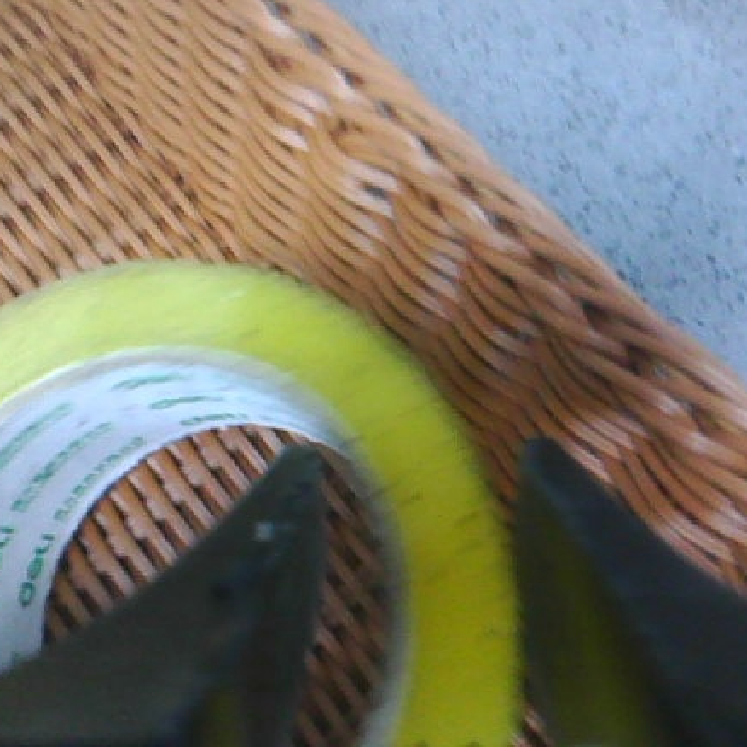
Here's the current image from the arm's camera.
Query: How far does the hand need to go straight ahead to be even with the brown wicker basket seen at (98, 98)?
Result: 0.131 m.
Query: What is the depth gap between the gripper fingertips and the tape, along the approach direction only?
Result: 0.029 m.
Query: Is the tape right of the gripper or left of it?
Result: Left.
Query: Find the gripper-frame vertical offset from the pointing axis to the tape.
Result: 0.001 m up.
